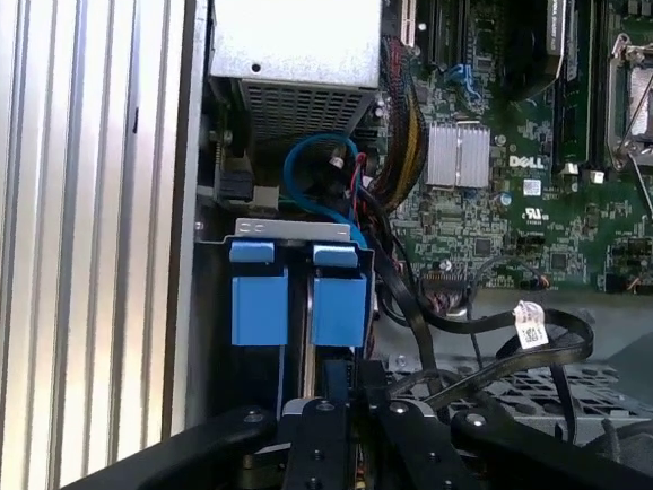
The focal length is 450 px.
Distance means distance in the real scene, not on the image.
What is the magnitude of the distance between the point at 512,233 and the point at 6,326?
0.36 metres

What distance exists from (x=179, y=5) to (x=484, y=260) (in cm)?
29.0

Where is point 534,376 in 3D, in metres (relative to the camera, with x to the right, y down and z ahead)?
(0.149, 0.094, 0.321)

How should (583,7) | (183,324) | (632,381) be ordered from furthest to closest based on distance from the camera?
(583,7)
(632,381)
(183,324)

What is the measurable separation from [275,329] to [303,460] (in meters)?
0.08

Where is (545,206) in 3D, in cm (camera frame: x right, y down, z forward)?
(15.8, -2.8, 32.5)

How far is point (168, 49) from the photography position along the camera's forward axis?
32.2 centimetres

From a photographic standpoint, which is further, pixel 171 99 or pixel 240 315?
pixel 171 99

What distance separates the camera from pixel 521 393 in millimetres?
276

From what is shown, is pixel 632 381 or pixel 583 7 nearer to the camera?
pixel 632 381

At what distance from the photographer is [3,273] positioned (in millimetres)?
306

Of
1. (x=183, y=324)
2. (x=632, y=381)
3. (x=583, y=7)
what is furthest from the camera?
(x=583, y=7)

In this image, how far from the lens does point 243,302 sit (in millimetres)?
168

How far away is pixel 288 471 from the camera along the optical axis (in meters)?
0.09

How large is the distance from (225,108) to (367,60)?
0.204 feet

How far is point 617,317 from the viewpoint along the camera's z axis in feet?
1.11

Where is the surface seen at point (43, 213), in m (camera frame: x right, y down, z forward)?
(-0.201, -0.022, 0.309)

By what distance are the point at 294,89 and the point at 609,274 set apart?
0.928ft

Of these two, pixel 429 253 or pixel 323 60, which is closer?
pixel 323 60

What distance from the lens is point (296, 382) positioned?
18.6 centimetres

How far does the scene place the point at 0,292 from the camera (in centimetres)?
30.5

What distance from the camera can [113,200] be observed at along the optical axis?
0.32 meters

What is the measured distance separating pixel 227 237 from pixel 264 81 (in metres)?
0.06
